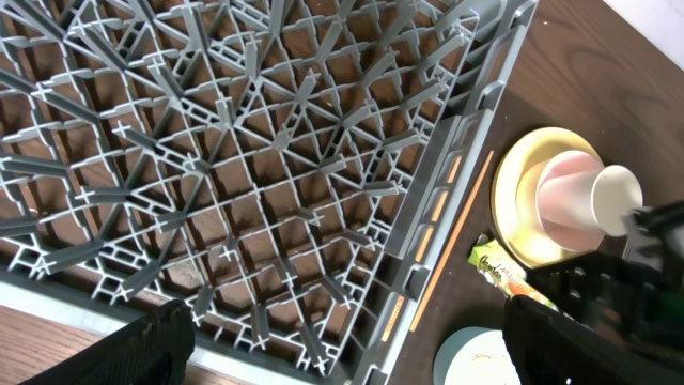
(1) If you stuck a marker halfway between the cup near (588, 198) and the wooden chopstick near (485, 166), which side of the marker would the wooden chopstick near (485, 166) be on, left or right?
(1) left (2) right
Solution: 1
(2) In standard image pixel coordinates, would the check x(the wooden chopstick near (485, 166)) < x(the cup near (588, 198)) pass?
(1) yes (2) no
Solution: 1
